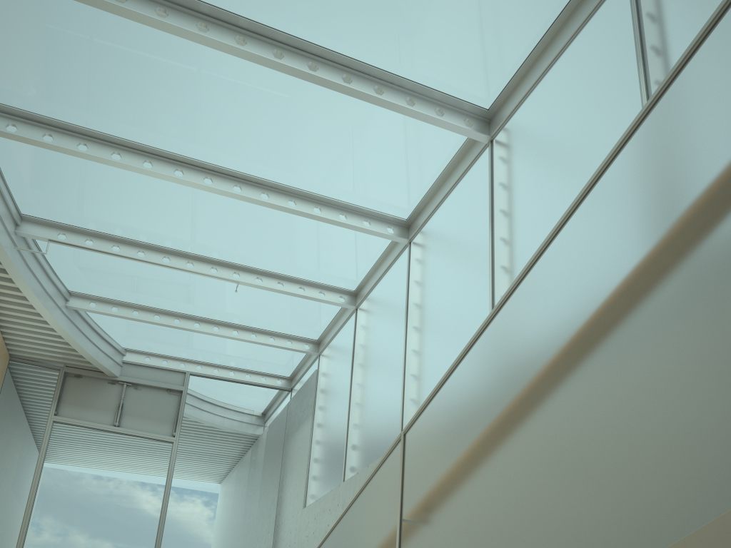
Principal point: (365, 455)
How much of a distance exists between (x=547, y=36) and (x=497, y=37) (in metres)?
0.40

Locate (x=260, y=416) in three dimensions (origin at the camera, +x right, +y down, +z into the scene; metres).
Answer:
(-1.97, -0.73, 11.35)

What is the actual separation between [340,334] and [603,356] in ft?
26.4

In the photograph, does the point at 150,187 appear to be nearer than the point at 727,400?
No

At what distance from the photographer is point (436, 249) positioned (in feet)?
21.0

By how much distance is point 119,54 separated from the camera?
16.7 ft

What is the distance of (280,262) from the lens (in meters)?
8.01

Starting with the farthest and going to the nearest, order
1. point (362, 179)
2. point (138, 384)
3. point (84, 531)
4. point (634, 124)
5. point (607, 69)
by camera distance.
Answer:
1. point (138, 384)
2. point (84, 531)
3. point (362, 179)
4. point (607, 69)
5. point (634, 124)

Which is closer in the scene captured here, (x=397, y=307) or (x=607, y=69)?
(x=607, y=69)

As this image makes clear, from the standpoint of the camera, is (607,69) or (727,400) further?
(607,69)

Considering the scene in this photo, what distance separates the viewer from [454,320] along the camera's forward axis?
18.8 feet

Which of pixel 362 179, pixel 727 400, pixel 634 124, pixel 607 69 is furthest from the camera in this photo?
pixel 362 179

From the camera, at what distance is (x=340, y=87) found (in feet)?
16.8

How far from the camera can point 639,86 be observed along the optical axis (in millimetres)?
3854

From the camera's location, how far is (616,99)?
4051 mm

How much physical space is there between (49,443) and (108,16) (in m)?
6.75

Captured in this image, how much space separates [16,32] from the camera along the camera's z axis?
16.1 feet

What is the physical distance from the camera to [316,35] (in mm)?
4907

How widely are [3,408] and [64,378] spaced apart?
3.41 feet

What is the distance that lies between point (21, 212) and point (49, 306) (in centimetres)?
149

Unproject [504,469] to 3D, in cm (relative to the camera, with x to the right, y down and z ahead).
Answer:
(39, 4, 169)

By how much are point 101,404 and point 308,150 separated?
6175mm

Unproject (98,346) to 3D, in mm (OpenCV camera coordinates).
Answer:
(-4340, -1776, 9873)
